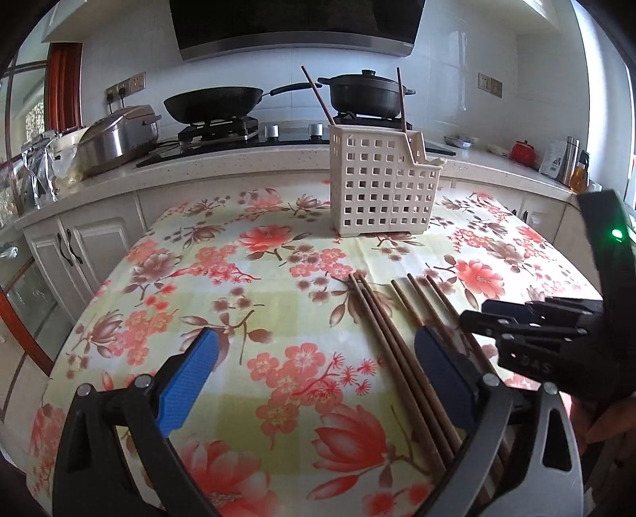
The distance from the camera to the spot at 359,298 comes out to 24.0 cm.
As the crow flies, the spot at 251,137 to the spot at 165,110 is 59.0 cm.
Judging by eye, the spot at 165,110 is 77.8 cm from the camera.
